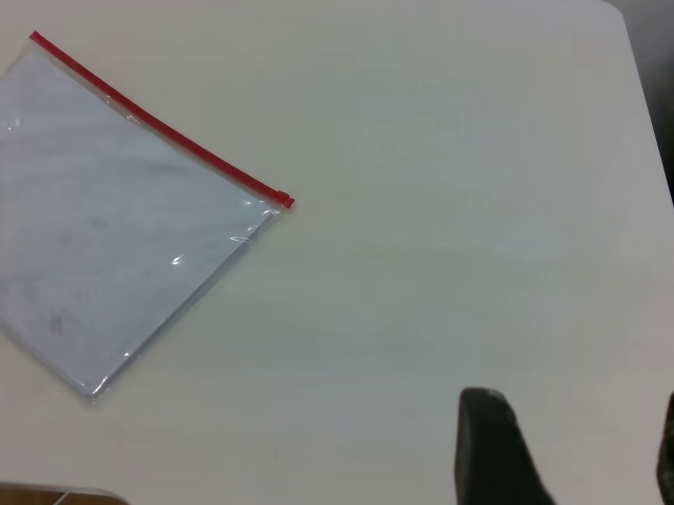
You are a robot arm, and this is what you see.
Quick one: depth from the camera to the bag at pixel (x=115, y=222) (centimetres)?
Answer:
56.2 cm
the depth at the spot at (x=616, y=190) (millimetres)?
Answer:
584 mm
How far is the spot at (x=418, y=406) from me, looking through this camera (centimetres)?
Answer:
48.2 cm
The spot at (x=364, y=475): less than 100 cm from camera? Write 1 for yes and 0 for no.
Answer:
1
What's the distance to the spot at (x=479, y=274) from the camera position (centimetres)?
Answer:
53.9 cm
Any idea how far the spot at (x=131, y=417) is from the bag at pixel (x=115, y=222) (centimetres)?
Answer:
17.6 cm
